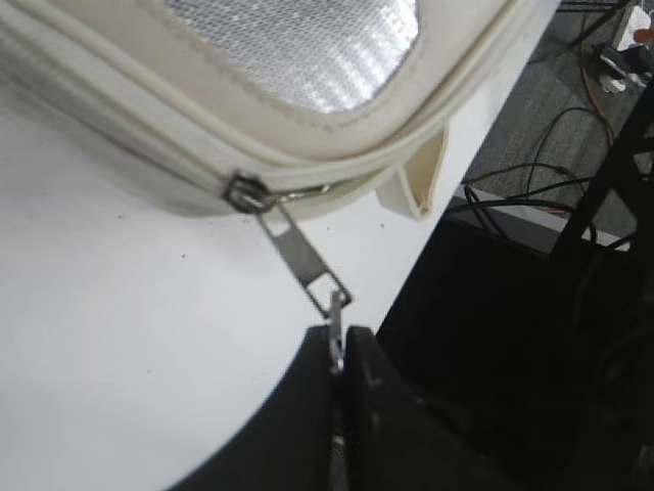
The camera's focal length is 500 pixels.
range to pixel <607, 41>	1390 mm
pixel <44, 76> camera distance	90 mm
pixel <356, 132> distance from viewpoint	111 mm
